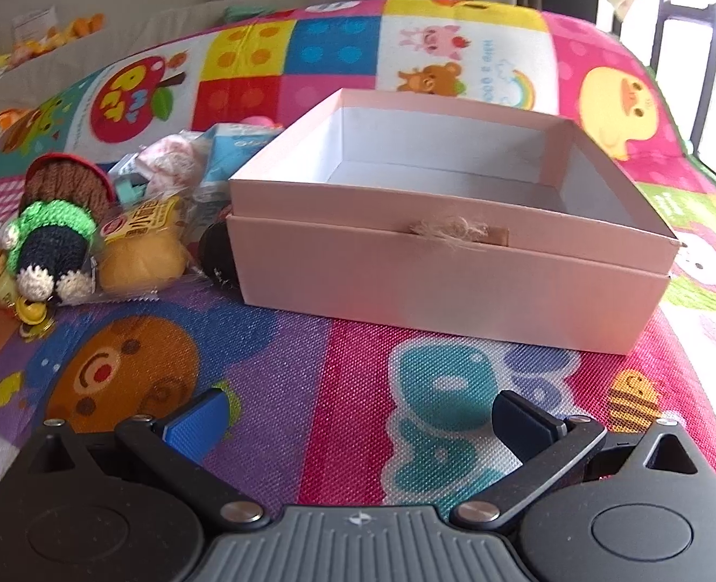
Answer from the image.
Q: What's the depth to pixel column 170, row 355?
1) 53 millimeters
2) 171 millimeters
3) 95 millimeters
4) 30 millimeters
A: 2) 171 millimeters
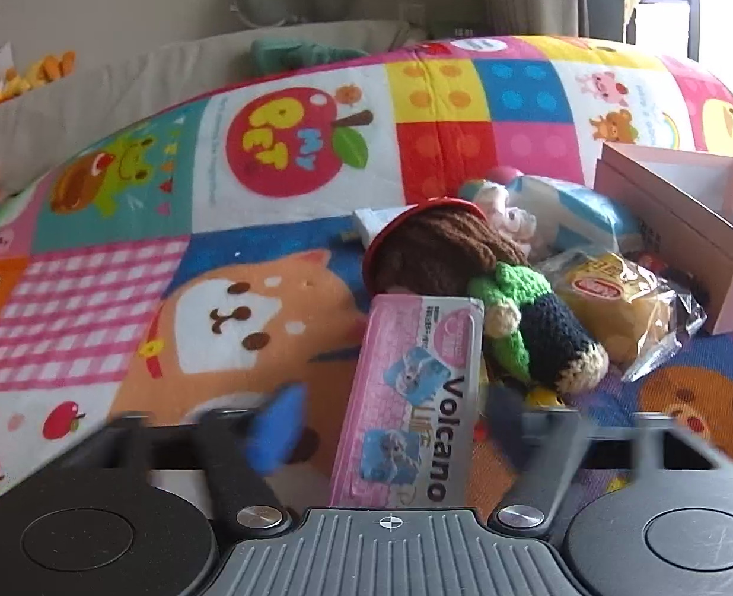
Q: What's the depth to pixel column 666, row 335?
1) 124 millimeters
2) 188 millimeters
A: 2) 188 millimeters
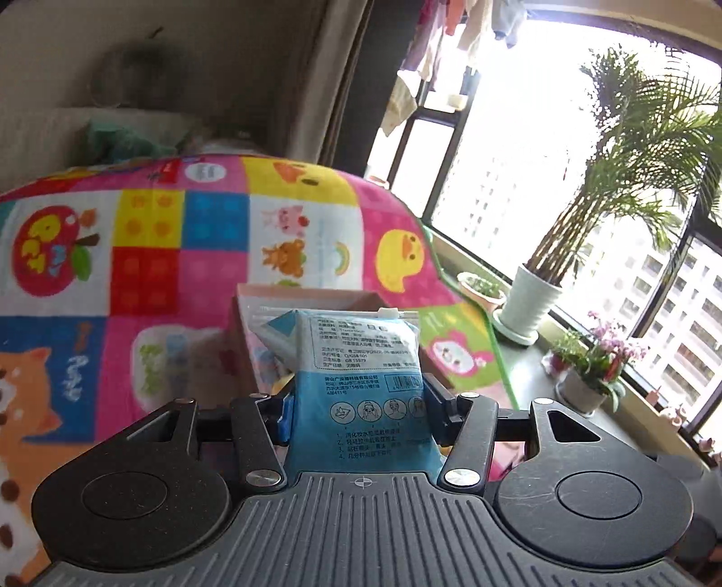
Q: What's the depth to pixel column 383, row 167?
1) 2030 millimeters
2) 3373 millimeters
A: 2) 3373 millimeters
